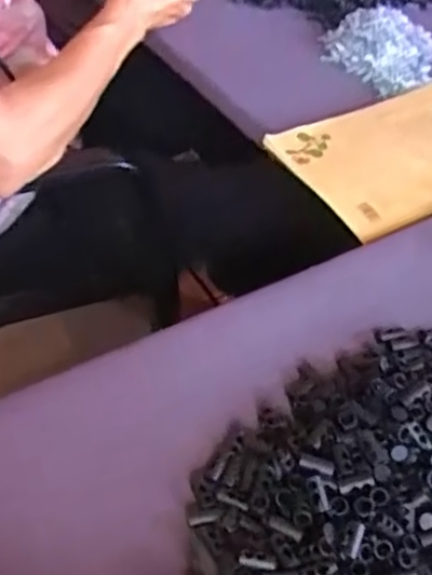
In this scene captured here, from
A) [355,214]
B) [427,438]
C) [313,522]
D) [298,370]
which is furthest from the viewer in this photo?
[355,214]

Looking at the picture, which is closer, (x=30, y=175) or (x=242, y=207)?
(x=30, y=175)

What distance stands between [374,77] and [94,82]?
285mm

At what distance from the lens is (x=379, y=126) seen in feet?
2.072

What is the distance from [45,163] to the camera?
58.8 cm

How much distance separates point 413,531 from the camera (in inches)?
12.92

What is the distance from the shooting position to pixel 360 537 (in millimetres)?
318

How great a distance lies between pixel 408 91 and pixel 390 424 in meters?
0.427

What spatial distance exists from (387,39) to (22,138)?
41.2cm

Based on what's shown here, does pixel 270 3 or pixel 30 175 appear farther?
pixel 270 3

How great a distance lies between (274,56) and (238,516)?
54.5 cm

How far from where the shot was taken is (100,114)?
2.206ft

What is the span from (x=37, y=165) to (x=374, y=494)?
0.392 meters

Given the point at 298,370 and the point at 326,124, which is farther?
the point at 326,124

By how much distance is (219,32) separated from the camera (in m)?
0.751

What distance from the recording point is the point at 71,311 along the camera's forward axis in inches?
31.73

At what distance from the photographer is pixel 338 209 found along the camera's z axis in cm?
53.0

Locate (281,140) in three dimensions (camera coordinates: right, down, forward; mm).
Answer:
(56, -124, 594)

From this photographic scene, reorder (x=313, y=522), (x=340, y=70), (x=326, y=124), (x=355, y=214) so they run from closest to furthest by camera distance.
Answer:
1. (x=313, y=522)
2. (x=355, y=214)
3. (x=326, y=124)
4. (x=340, y=70)

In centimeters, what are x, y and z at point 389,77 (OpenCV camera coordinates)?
(17.4, -20.9, 70.5)

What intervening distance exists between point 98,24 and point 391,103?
0.928ft

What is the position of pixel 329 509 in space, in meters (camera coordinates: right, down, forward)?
(0.058, 0.112, 0.328)

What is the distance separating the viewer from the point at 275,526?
327 mm
